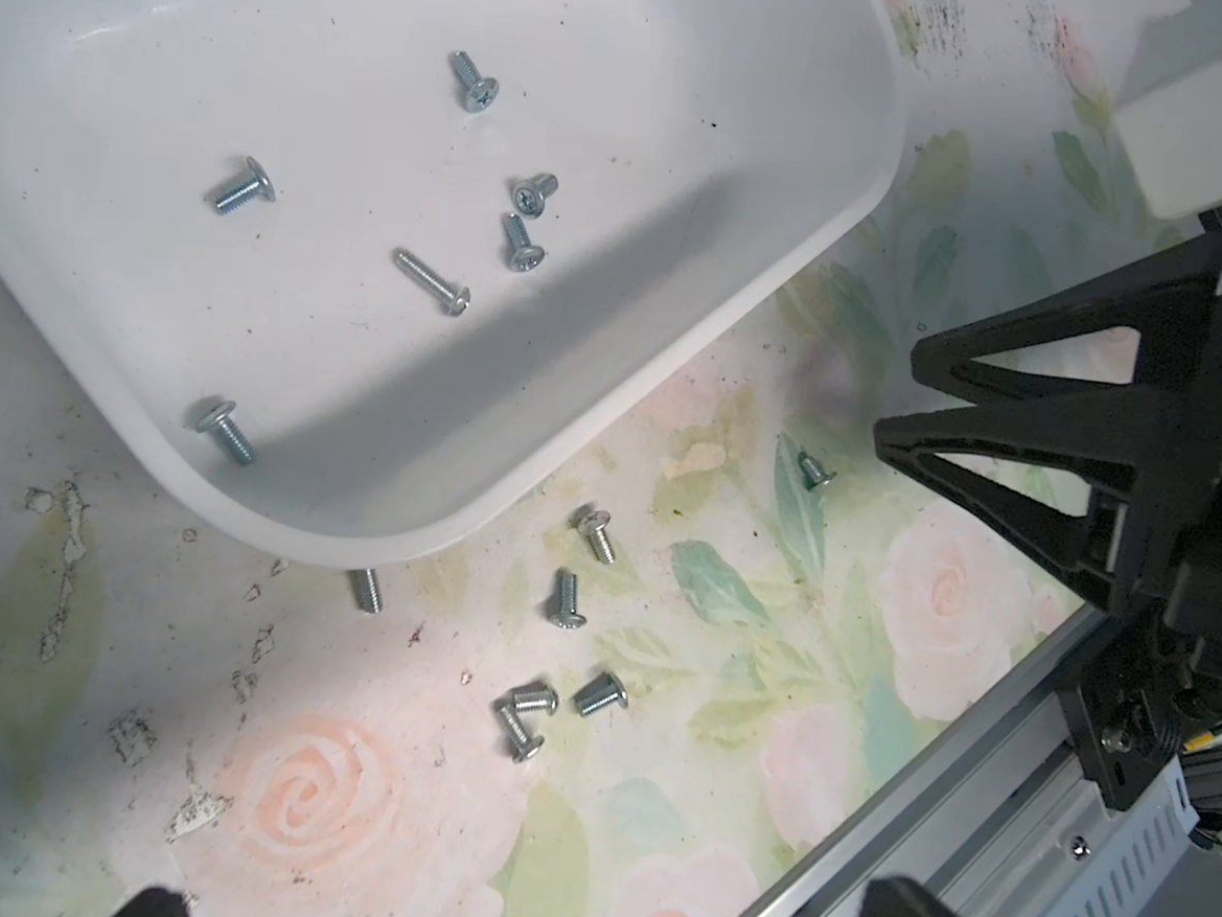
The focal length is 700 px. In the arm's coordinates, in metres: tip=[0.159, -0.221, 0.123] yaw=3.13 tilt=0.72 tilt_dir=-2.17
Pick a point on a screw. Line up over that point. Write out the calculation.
Screw: pixel (482, 90)
Where the gripper would land: (352, 722)
Offset right in the picture ≈ 0.034 m
Offset up in the picture ≈ 0.181 m
Picture right, in the arm's axes = (cos(yaw), sin(yaw)) = (cos(3.13), sin(3.13)) = (-1.000, 0.012)
Picture up, in the arm's axes = (-sin(yaw), cos(yaw)) = (-0.012, -1.000)
Move = offset right * picture right + offset up * picture up = 0.034 * (-1.000, 0.012) + 0.181 * (-0.012, -1.000) = (-0.036, -0.181) m
New position = tip + move = (0.159, -0.221) + (-0.036, -0.181) = (0.123, -0.402) m
Distance to move = sqrt((-0.036)^2 + (-0.181)^2) = 0.185 m
Lined up before the move (within 0.02 m)? 0.185 >= 0.02, so no
